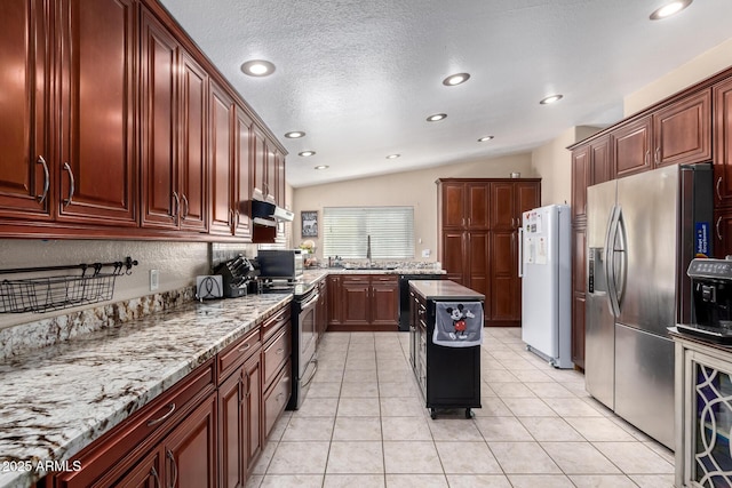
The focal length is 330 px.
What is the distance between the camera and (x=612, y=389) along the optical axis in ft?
8.51

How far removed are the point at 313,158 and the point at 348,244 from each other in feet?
6.80

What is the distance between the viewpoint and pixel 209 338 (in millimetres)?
1404

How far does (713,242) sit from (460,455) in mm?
2016

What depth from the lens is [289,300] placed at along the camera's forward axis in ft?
8.73

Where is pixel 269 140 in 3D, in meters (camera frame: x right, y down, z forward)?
(-0.93, -1.00, 3.21)

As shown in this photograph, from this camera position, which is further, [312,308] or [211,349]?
[312,308]

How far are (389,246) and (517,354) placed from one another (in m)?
2.72

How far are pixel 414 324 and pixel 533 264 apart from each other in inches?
67.5

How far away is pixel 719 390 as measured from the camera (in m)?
1.65

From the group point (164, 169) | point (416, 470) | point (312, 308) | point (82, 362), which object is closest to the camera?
point (82, 362)

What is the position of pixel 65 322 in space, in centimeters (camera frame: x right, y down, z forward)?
(-123, 32, 138)

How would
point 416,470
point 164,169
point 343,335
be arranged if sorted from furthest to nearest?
1. point 343,335
2. point 416,470
3. point 164,169

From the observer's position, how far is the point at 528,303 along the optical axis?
13.5ft

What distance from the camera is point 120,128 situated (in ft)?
4.18

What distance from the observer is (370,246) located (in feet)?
19.5

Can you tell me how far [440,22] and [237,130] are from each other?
1.51 meters

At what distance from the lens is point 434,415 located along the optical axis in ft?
8.43

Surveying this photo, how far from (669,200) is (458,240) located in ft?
10.9

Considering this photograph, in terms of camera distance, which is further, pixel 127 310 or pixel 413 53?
pixel 413 53

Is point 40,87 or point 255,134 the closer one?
point 40,87

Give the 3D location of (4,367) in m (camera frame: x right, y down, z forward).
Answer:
(-1.15, 0.39, 1.07)

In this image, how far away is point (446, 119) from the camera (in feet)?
11.4
